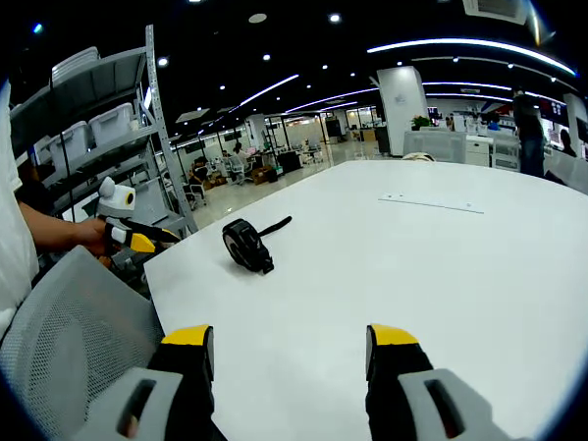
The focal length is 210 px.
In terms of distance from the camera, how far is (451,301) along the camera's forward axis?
190 millimetres

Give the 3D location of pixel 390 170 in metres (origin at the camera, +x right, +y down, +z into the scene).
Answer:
(0.415, -0.220, 0.817)

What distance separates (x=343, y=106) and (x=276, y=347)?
6.331 m

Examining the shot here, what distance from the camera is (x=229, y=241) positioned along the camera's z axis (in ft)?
1.202

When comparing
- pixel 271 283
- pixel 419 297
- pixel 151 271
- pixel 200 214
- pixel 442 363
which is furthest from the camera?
pixel 200 214

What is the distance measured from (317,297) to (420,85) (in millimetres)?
5753

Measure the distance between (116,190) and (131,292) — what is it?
0.198 metres

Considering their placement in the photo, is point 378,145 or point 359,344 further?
point 378,145

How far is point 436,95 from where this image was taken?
4.458 m

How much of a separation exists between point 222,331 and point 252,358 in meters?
0.067

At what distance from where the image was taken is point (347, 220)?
465mm

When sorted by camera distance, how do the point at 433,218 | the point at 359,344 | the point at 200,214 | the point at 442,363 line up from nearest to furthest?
1. the point at 442,363
2. the point at 359,344
3. the point at 433,218
4. the point at 200,214

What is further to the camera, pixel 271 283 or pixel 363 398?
pixel 271 283

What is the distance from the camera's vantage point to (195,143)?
5292mm

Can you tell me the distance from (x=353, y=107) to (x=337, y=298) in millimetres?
6281

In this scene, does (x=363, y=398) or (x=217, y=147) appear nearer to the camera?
(x=363, y=398)

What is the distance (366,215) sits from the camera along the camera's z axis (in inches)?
18.32

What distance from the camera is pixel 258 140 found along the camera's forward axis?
222.80 inches

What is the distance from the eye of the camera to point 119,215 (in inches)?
11.67

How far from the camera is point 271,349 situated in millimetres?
203

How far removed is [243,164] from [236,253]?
5362 millimetres

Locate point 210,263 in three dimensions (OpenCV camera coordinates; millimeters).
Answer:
(-182, 93, 423)

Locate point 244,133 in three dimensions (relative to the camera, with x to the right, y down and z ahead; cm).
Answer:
(-144.5, -261.7, 570.7)
